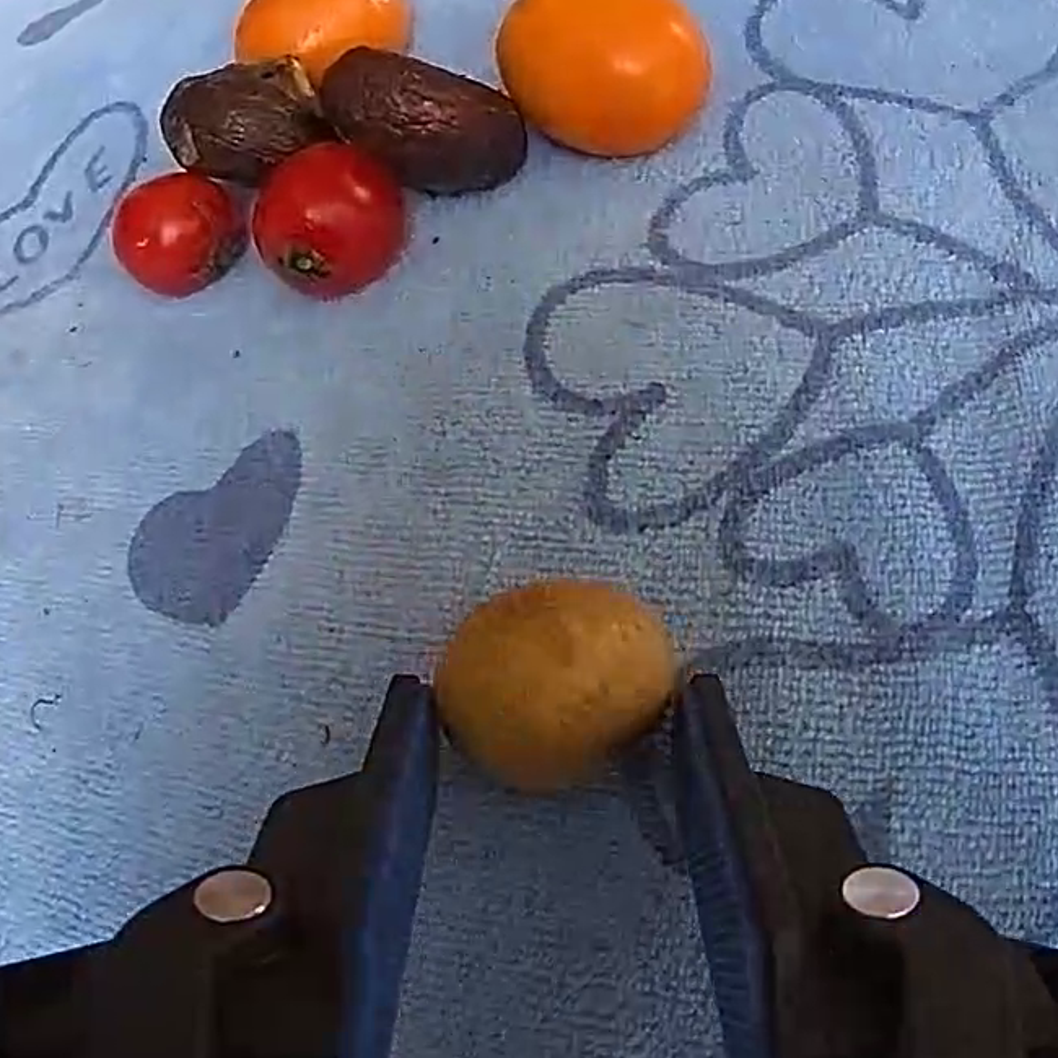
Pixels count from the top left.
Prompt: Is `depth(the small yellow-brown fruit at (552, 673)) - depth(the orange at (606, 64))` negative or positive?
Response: Negative.

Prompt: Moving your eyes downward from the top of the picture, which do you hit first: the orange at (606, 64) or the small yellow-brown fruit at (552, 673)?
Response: The orange.

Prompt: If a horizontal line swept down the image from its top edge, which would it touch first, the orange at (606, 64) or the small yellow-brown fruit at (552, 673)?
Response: The orange.

